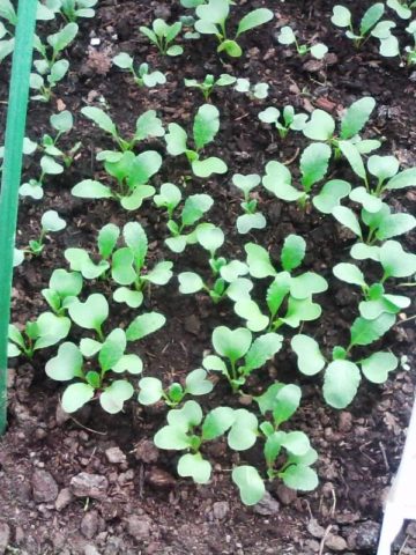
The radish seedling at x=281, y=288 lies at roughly 75.0 centimetres from the camera.
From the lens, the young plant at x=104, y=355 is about 72.3 centimetres away.
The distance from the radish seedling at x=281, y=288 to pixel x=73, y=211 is 15.9 centimetres.
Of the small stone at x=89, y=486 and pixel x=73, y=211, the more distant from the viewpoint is pixel x=73, y=211.
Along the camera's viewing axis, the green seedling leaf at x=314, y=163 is 79.5 centimetres out.
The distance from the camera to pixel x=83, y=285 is 78.0 centimetres.
